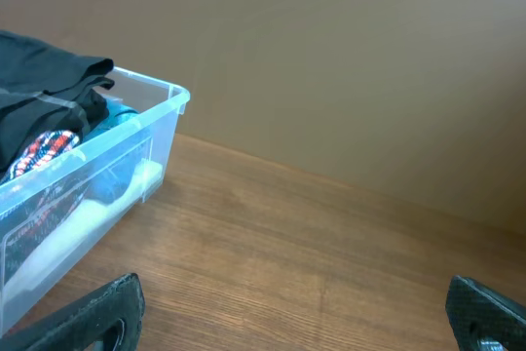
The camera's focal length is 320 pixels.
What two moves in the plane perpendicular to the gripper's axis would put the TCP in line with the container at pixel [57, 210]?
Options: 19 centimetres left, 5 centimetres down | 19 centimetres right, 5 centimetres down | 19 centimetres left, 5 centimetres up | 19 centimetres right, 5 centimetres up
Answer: 19 centimetres left, 5 centimetres down
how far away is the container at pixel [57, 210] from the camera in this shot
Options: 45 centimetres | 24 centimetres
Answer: 24 centimetres
